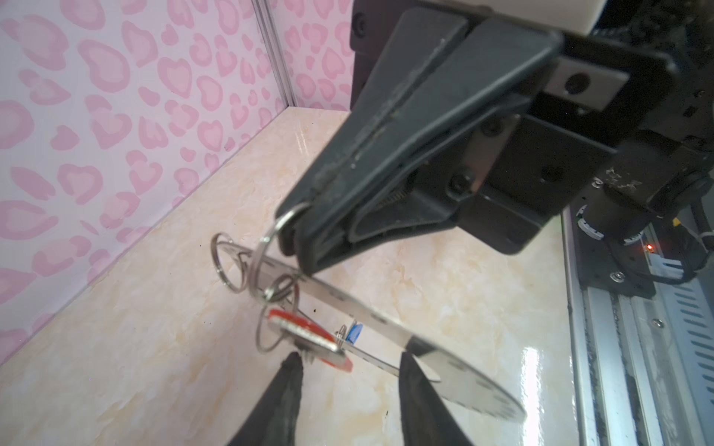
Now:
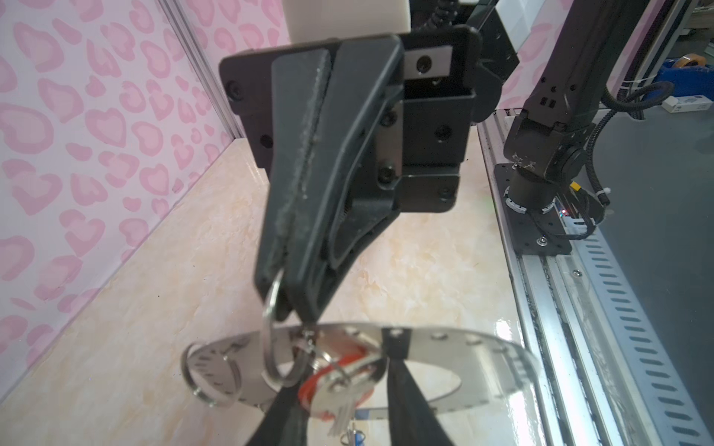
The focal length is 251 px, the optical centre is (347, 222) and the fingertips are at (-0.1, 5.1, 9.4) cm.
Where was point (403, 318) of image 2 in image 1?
[436, 324]
